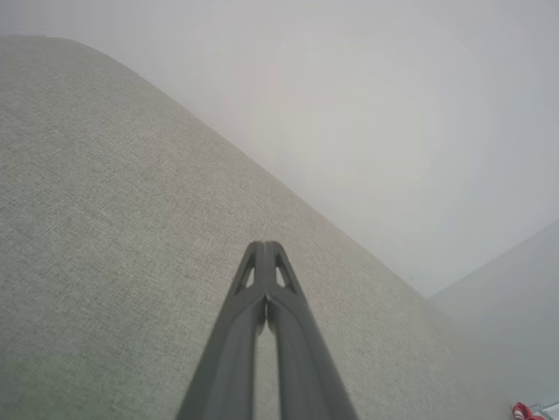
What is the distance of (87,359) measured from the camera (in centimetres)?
14.7

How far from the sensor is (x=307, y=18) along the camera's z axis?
0.546 meters

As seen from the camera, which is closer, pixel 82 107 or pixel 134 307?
pixel 134 307

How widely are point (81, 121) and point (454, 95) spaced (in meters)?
0.646

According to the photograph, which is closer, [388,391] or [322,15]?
[388,391]

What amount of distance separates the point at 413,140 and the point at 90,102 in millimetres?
603

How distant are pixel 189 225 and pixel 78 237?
0.091 metres

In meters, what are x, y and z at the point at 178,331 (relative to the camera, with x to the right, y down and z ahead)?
(-0.069, 0.083, 0.187)

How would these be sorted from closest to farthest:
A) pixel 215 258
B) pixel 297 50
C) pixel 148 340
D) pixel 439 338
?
1. pixel 148 340
2. pixel 215 258
3. pixel 439 338
4. pixel 297 50

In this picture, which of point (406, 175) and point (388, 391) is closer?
point (388, 391)

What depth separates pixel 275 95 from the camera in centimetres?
62.0

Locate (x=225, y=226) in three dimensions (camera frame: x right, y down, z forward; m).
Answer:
(-0.055, 0.016, 0.291)

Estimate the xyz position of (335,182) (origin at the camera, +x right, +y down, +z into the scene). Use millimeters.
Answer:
(139, -68, 702)

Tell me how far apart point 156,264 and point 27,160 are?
0.126 meters

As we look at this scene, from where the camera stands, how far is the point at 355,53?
0.566 meters

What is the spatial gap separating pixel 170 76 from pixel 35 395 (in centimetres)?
63.6

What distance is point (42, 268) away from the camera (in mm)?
161

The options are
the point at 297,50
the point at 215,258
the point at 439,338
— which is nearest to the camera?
the point at 215,258

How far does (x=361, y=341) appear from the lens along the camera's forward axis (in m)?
0.302

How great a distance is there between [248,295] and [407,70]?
63.3 centimetres

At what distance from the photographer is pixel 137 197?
244 mm

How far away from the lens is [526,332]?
0.891 m

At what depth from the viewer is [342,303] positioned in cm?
32.8
